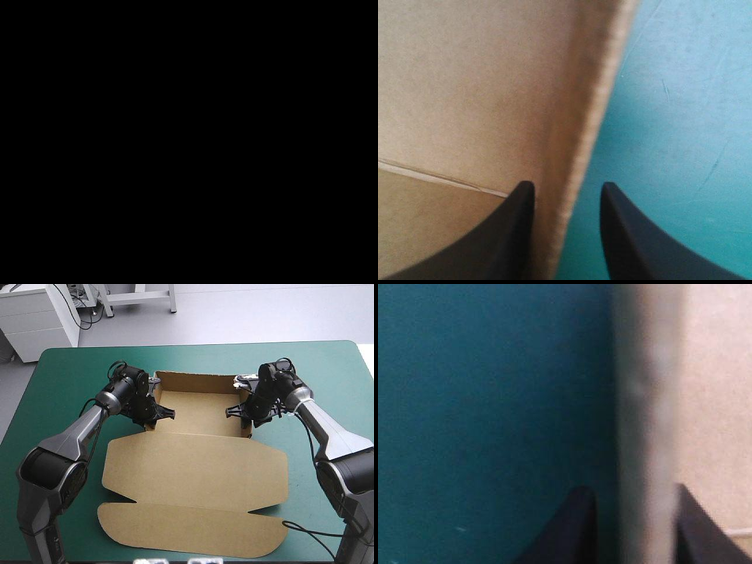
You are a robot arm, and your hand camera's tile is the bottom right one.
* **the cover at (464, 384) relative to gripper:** 6 centimetres to the left, 2 centimetres up and 5 centimetres forward
